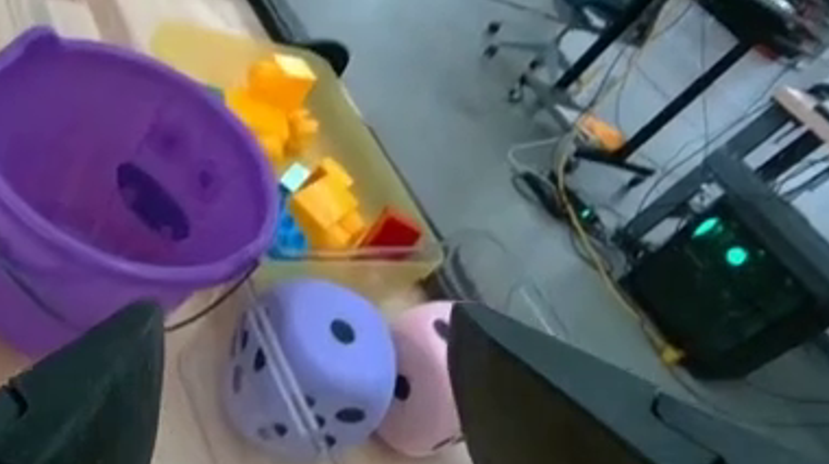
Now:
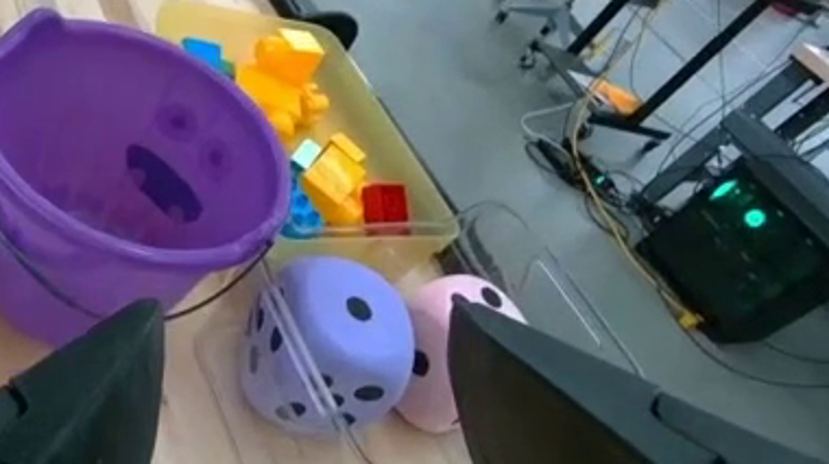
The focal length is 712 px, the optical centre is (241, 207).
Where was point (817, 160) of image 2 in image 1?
[797, 200]
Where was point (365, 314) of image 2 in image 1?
[348, 337]
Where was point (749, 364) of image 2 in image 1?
[730, 402]
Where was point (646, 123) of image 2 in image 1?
[631, 159]
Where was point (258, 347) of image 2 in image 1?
[241, 367]
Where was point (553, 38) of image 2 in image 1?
[541, 72]
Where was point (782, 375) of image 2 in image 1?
[761, 413]
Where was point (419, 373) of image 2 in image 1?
[401, 397]
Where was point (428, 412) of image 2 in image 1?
[408, 437]
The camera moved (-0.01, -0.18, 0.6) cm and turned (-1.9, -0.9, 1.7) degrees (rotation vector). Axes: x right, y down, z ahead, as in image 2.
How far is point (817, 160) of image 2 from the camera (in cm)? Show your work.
Match in image 1: (797, 200)
Lens distortion: small
With the camera's turn undone = (797, 200) rotated by (1.9, 0.9, -1.7) degrees = (815, 159)
Disparity in x = 815 - 817 = -2 px, too small to triangulate
Depth by eye ≈ 304.7 cm
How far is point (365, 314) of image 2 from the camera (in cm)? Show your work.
Match in image 1: (348, 337)
Lens distortion: small
With the camera's turn undone = (348, 337) rotated by (1.9, 0.9, -1.7) degrees = (362, 310)
Disparity in y = 310 - 314 = -4 px, too small to triangulate
Depth by eye ≈ 41.0 cm
